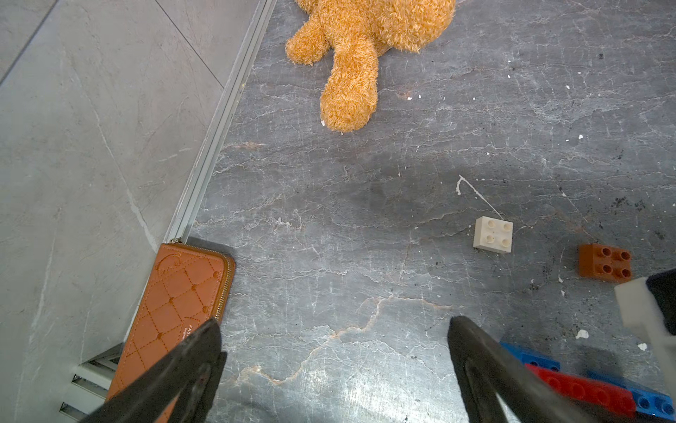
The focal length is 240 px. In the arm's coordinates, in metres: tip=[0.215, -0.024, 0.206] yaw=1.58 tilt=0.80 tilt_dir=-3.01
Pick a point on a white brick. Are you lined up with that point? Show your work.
White brick: pixel (493, 234)
Going straight down, the gripper lands at: (358, 303)
Gap right in the image ≈ 0.152 m
Gap up in the image ≈ 0.067 m
Image right, in the arm's axes = (cos(yaw), sin(yaw)) = (cos(1.58), sin(1.58)) = (-0.009, 1.000)
Image up, in the arm's axes = (-sin(yaw), cos(yaw)) = (-1.000, -0.009)
Move = gap right × image right + gap up × image up = 0.152 × (-0.009, 1.000) + 0.067 × (-1.000, -0.009) = (-0.068, 0.151) m
New position = tip + move = (0.215, -0.024) + (-0.068, 0.151) = (0.147, 0.127) m
Length of the move = √((-0.068)² + 0.151²) = 0.166 m
Lined up (within 0.02 m)? 0.166 ≥ 0.02, so no
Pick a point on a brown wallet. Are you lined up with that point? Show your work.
Brown wallet: pixel (175, 304)
Going straight down, the gripper lands at: (358, 303)
Gap right in the image ≈ -0.214 m
Gap up in the image ≈ 0.000 m
Image right, in the arm's axes = (cos(yaw), sin(yaw)) = (cos(1.58), sin(1.58)) = (-0.009, 1.000)
Image up, in the arm's axes = (-sin(yaw), cos(yaw)) = (-1.000, -0.009)
Move = gap right × image right + gap up × image up = -0.214 × (-0.009, 1.000) + 0.000 × (-1.000, -0.009) = (0.002, -0.214) m
New position = tip + move = (0.215, -0.024) + (0.002, -0.214) = (0.217, -0.238) m
Length of the move = √(0.002² + (-0.214)²) = 0.214 m
Lined up (within 0.02 m)? 0.214 ≥ 0.02, so no
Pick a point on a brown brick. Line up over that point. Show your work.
Brown brick: pixel (605, 262)
Going straight down, the gripper lands at: (358, 303)
Gap right in the image ≈ 0.253 m
Gap up in the image ≈ 0.037 m
Image right, in the arm's axes = (cos(yaw), sin(yaw)) = (cos(1.58), sin(1.58)) = (-0.009, 1.000)
Image up, in the arm's axes = (-sin(yaw), cos(yaw)) = (-1.000, -0.009)
Move = gap right × image right + gap up × image up = 0.253 × (-0.009, 1.000) + 0.037 × (-1.000, -0.009) = (-0.039, 0.253) m
New position = tip + move = (0.215, -0.024) + (-0.039, 0.253) = (0.176, 0.229) m
Length of the move = √((-0.039)² + 0.253²) = 0.256 m
Lined up already (within 0.02 m)? 0.256 ≥ 0.02, so no
